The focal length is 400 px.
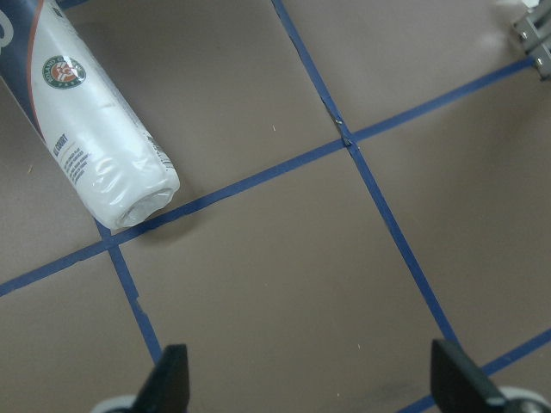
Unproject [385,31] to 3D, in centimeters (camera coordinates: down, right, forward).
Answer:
(-18.0, 11.1, 40.7)

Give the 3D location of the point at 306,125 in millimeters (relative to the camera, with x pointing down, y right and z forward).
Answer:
(-80, 29, 384)

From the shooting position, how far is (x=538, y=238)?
1.237ft

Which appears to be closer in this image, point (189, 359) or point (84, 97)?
point (84, 97)

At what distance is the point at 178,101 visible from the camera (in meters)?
0.381

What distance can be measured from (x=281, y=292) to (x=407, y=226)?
132 millimetres

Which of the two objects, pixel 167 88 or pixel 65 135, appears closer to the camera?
pixel 65 135

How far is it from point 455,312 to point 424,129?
0.574 feet

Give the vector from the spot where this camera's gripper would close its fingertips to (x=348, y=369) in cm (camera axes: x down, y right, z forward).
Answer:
(8.3, 5.0, 18.7)

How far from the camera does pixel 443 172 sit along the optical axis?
0.384 metres

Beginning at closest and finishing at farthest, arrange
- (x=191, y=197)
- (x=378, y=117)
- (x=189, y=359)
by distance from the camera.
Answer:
(x=189, y=359) < (x=191, y=197) < (x=378, y=117)

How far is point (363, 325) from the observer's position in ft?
1.164

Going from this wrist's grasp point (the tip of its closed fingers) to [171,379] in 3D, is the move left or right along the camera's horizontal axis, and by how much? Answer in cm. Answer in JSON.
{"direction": "left", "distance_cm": 4.5}

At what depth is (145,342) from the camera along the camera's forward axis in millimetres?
342

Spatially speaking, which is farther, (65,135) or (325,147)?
(325,147)

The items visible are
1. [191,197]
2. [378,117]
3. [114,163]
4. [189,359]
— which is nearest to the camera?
[114,163]

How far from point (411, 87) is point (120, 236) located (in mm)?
313

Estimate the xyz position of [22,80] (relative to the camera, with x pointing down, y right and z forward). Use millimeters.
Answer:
(-97, -192, 301)

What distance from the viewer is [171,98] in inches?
15.02

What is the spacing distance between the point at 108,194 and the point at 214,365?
168 millimetres

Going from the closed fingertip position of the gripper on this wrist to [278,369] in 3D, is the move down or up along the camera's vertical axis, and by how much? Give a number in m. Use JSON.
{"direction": "down", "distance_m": 0.082}

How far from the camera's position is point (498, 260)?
14.62 inches

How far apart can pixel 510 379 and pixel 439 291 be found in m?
0.097

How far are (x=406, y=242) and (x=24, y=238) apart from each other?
0.343 m

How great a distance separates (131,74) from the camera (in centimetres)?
38.4

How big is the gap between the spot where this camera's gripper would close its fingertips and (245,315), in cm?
19.8

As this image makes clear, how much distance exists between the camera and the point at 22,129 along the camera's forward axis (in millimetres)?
368
